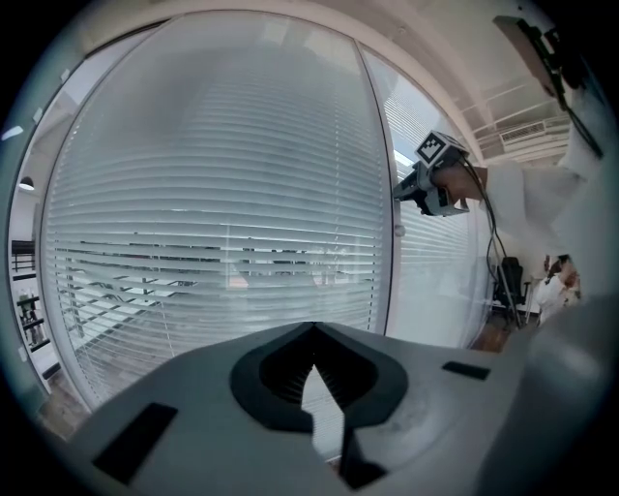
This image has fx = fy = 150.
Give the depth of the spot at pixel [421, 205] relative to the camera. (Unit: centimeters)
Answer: Roughly 32.0 centimeters.
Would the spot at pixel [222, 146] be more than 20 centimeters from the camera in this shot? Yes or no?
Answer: Yes.
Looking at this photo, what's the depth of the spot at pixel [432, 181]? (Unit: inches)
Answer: Its depth is about 8.8 inches.
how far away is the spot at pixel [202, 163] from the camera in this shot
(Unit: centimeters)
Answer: Roughly 22.7 centimeters.
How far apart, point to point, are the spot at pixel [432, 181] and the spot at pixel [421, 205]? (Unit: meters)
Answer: My estimate is 0.110 meters.
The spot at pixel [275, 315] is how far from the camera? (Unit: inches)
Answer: The depth is 11.1 inches.
